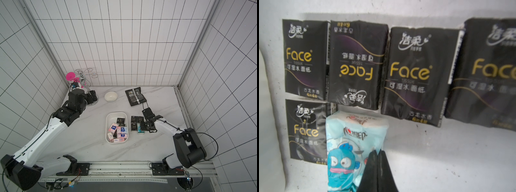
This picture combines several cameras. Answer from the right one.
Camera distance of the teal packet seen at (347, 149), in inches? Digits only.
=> 3.4
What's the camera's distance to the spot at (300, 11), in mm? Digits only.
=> 100
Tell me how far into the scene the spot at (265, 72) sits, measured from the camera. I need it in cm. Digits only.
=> 11.0
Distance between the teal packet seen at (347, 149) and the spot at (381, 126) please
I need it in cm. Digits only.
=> 3.3
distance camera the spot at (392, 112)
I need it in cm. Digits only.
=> 8.5
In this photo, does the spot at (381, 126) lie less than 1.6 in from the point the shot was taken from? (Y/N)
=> N.
